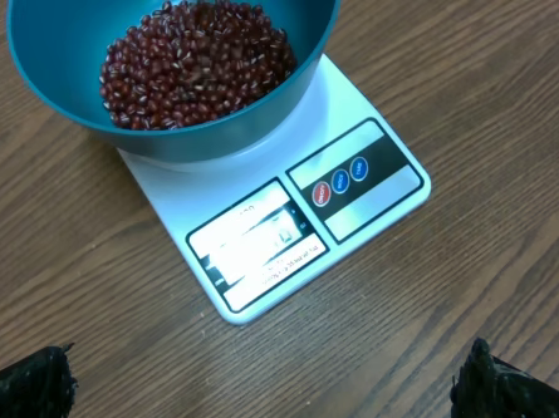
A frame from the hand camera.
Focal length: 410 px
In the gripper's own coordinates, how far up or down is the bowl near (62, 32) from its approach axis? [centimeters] Up by 7.1 centimeters.
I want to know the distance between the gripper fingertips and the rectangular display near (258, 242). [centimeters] 15.1 centimeters.
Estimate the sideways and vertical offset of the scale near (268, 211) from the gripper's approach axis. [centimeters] Left by 0.2 centimeters; down by 2.9 centimeters.
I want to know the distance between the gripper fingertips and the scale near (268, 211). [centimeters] 15.9 centimeters.
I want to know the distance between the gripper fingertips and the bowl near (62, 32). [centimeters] 23.6 centimeters.
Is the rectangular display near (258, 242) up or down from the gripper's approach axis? Down.
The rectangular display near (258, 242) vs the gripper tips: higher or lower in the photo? Higher.
